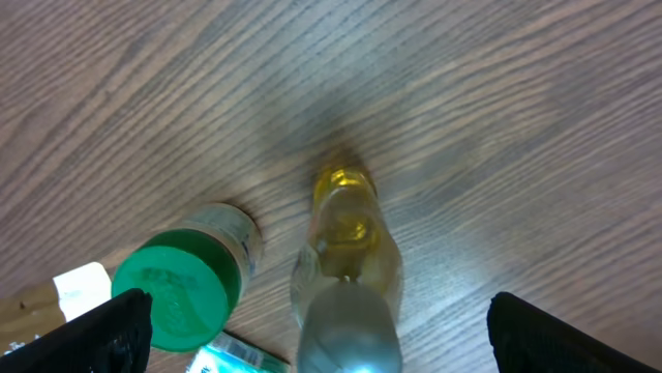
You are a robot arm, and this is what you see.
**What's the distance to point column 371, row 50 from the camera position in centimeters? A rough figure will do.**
23

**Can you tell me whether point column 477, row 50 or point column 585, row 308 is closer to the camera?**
point column 477, row 50

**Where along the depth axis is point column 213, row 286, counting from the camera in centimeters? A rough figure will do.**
18

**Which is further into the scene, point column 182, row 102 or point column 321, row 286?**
point column 182, row 102

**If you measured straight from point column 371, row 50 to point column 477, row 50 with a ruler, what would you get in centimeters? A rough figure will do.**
7

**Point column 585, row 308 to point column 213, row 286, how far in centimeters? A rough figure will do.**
28

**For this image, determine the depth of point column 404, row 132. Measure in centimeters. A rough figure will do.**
24

